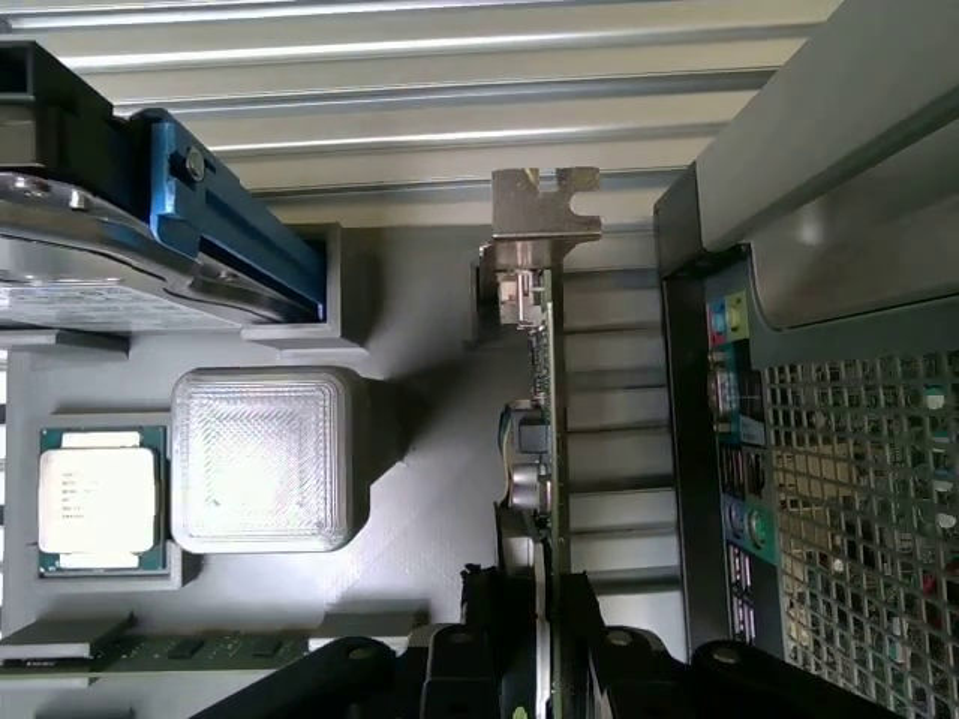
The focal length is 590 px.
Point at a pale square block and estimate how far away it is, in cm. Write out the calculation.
Pixel: (264, 457)
Edges: (170, 462), (369, 457)
Apparent size = √((369 − 170)² + (462 − 457)²) = 199 px
Physical size ≈ 3.0 cm
Distance from the camera = focal length × physical size ÷ apparent size = 590 × 3.0 ÷ 199 = 8.9 cm
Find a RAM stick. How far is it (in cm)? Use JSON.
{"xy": [167, 649], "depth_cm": 21.0}
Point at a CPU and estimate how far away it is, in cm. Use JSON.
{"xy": [98, 495], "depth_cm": 21.1}
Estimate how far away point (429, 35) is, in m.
0.243
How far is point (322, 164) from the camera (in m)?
0.241
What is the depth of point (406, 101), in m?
0.242
